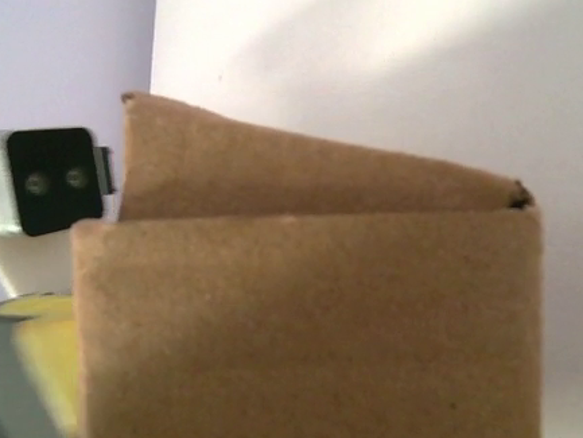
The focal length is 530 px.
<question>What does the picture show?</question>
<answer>A close view of a brown cardboard box with a slanted flap against a pale background, with a black-ended object and something yellow at the left.</answer>
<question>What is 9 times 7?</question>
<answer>63</answer>
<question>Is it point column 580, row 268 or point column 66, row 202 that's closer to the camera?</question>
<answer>Point column 580, row 268.</answer>
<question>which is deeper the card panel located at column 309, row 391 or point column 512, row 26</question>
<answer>Point column 512, row 26.</answer>
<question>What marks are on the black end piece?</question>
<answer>It has two small round metallic spots side by side.</answer>
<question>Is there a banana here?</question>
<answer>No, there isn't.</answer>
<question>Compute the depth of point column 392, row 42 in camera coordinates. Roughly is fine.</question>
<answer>Roughly 26 centimetres.</answer>
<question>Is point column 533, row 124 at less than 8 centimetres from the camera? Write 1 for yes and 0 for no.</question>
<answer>0</answer>
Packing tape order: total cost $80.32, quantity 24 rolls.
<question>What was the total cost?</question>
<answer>The total cost was $80.32.</answer>
